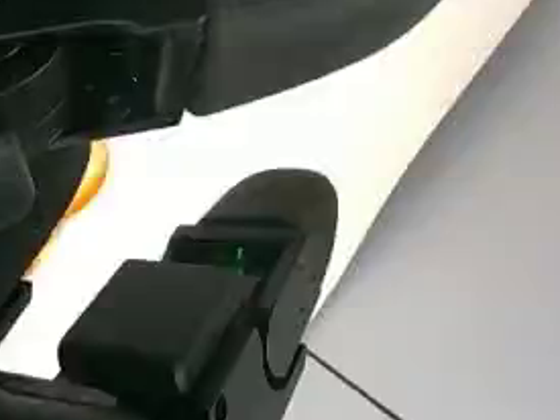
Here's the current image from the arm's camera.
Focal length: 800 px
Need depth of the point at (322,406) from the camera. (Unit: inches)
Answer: 24.0 in
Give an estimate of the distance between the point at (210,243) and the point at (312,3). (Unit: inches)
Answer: 2.4 in
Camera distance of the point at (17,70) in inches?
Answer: 2.6 in
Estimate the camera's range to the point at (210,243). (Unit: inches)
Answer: 5.3 in
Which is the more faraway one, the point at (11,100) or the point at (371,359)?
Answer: the point at (371,359)
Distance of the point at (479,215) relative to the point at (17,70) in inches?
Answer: 23.3 in
